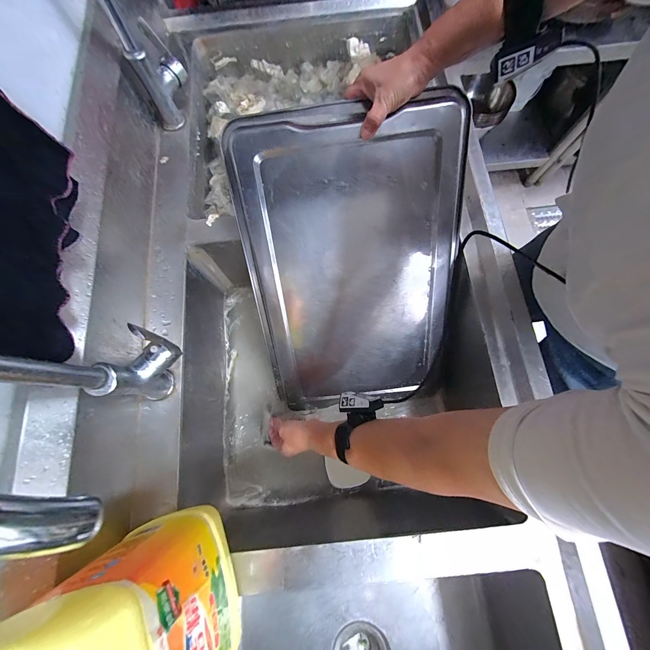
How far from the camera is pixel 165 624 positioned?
247 mm

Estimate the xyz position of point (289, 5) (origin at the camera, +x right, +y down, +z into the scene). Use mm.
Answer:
(-88, -785, 684)

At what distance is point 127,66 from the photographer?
1.697 ft

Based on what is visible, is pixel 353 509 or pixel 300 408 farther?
pixel 300 408

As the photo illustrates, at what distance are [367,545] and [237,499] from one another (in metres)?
0.32

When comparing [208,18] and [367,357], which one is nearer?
[367,357]

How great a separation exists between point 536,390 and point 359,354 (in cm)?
29.7

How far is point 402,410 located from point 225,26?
1044 mm

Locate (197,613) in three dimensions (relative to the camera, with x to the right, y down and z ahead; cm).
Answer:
(-13.2, 29.8, 28.8)

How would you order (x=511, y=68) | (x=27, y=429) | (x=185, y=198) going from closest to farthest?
1. (x=27, y=429)
2. (x=511, y=68)
3. (x=185, y=198)

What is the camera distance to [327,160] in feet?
1.40

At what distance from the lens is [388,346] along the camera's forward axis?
0.57m

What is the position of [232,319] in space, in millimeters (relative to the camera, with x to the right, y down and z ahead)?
(-234, -15, 708)

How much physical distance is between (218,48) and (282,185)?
1.964ft

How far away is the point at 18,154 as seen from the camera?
0.981ft

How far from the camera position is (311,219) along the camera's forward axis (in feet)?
1.51

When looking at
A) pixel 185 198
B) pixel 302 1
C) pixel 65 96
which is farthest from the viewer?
pixel 302 1

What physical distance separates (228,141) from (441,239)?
0.38m

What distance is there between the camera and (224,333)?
68.7 centimetres

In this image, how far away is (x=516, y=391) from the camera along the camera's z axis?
0.44 meters

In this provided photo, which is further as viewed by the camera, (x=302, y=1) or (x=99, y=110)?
(x=302, y=1)

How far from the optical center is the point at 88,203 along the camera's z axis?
409 mm

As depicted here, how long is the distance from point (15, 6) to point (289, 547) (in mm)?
830
